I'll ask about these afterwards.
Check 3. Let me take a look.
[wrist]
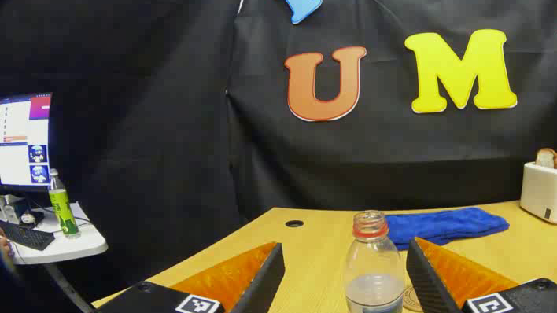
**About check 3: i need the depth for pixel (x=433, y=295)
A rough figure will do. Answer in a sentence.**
The depth is 80mm.

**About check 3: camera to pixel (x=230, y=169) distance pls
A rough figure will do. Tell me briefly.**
About 910mm from the camera.

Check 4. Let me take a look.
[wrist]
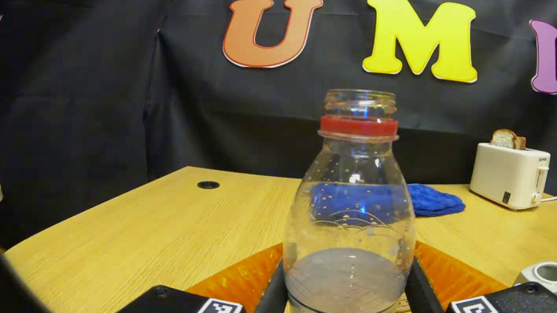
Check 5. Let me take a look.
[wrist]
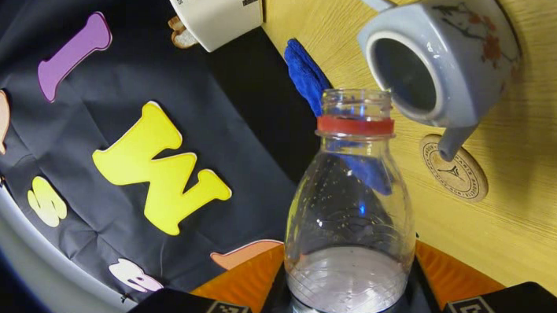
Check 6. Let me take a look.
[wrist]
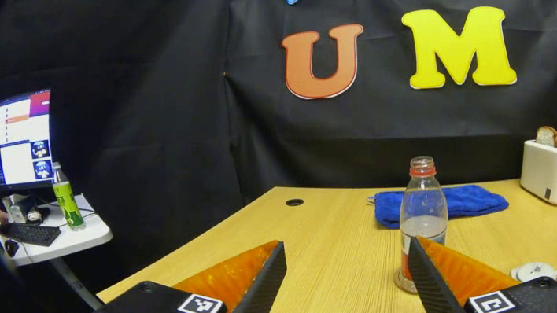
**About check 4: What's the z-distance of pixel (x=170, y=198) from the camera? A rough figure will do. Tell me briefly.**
About 470mm.

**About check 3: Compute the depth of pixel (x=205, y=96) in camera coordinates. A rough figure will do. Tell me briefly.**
Around 843mm.

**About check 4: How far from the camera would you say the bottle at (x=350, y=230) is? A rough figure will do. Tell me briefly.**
86mm or so.

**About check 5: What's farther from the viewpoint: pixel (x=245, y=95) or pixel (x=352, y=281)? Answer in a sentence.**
It's pixel (x=245, y=95).

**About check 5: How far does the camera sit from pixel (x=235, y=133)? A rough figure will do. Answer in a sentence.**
The camera is 611mm from pixel (x=235, y=133).

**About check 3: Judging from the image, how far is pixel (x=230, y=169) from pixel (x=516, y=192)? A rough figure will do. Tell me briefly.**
Approximately 983mm.

